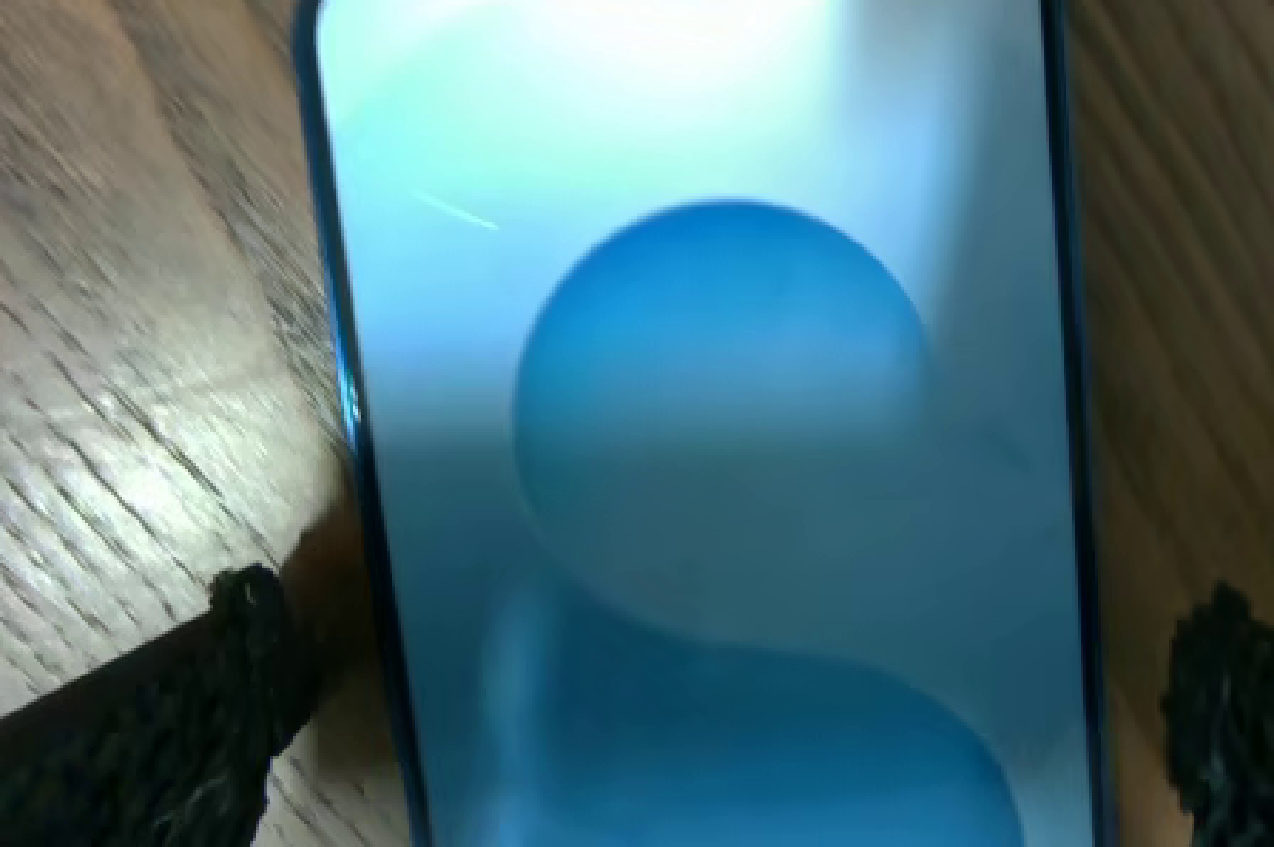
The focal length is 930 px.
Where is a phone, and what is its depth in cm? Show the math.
Pixel: (686, 135)
Edge pixels: (348, 418), (1083, 368)
Span in the image = sqrt((1083 - 348)**2 + (418 - 368)**2) = 737 px
Physical span ~ 7.7 cm
Depth = focal length * physical span / span in the image = 930 * 7.7 / 737 = 9.7 cm
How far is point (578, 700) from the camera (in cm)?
9.6
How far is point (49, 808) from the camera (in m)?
0.066
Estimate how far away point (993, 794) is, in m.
0.101
